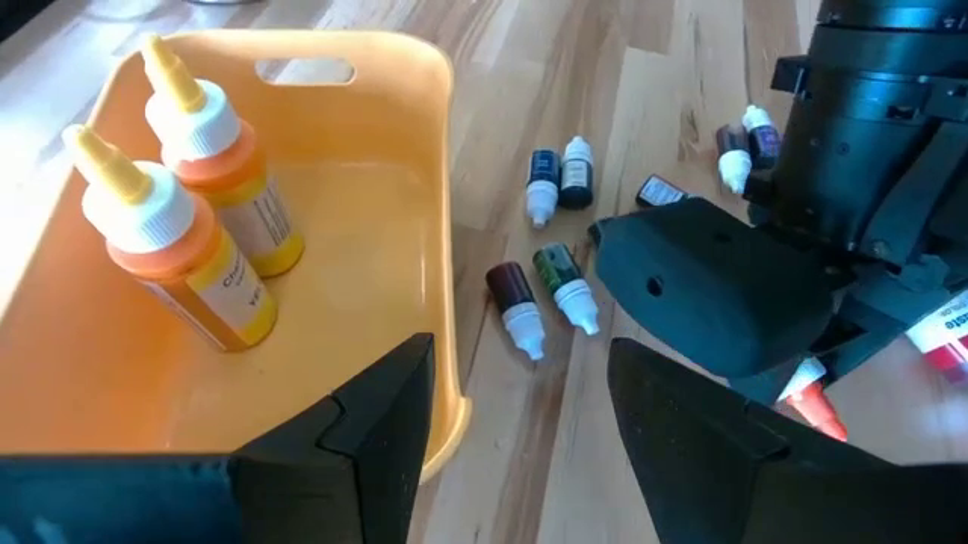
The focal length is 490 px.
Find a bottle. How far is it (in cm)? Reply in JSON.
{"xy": [173, 248], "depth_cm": 16.2}
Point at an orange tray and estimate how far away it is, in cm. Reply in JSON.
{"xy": [118, 386], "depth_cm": 19.0}
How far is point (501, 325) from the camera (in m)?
0.24
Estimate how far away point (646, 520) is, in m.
0.20
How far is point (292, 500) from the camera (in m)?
0.04
